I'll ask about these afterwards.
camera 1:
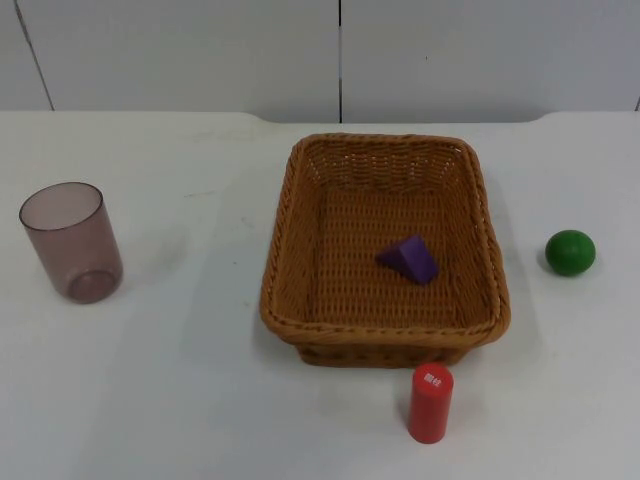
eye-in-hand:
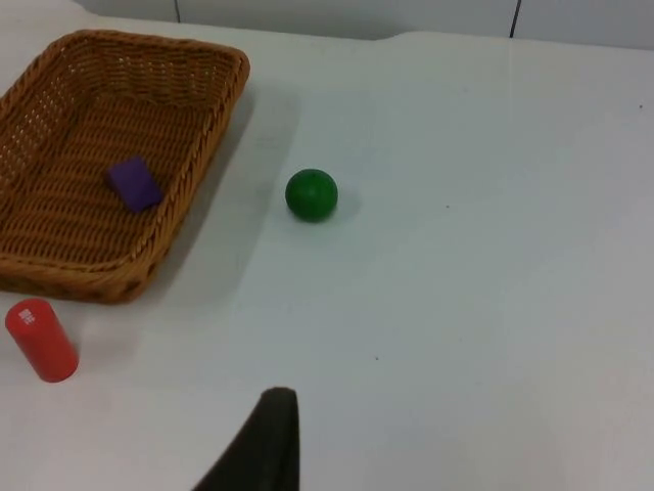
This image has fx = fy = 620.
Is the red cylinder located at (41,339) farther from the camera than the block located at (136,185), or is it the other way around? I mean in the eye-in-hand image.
block
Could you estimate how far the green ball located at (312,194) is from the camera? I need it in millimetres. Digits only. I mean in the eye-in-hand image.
511
